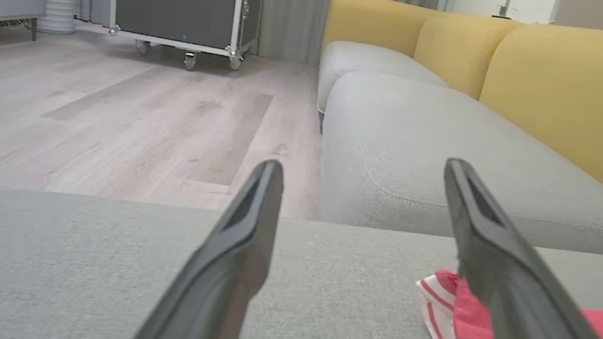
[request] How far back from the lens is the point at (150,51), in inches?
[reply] 113.9
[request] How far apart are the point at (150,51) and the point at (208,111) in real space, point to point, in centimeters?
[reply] 125.6
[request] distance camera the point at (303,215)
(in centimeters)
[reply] 117.8
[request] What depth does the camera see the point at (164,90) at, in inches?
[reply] 83.2
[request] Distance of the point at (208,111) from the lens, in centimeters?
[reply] 192.6
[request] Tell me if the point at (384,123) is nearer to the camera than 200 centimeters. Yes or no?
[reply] yes
